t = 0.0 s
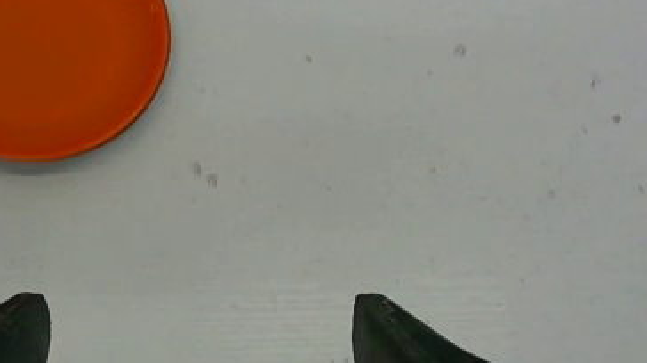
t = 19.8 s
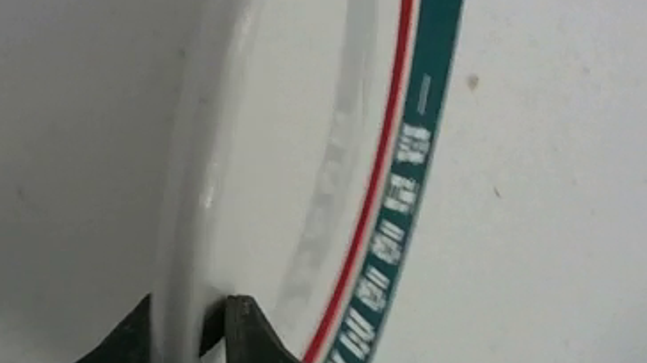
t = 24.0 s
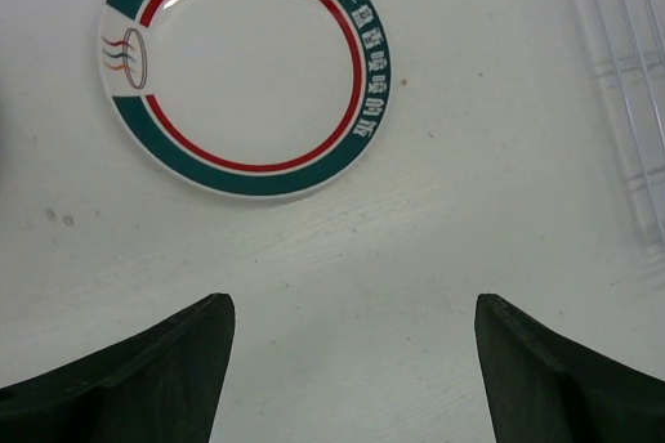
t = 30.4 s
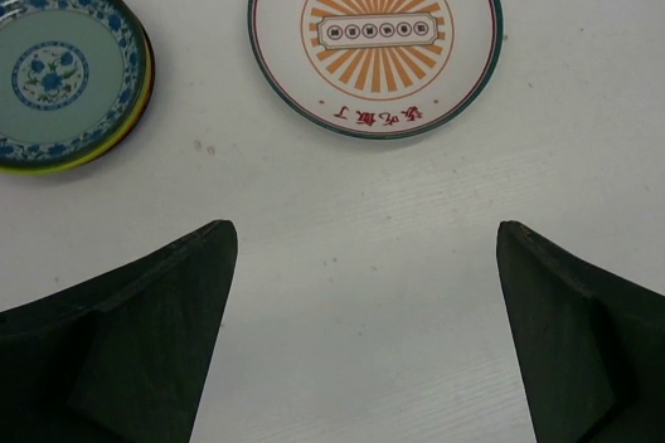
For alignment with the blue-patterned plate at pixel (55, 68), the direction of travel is left.
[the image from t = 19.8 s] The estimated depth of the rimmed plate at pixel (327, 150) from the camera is 0.233 meters.
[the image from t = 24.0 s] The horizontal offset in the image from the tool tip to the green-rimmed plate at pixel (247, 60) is 0.085 meters left.
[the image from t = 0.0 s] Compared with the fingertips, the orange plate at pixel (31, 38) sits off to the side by 0.107 meters left.
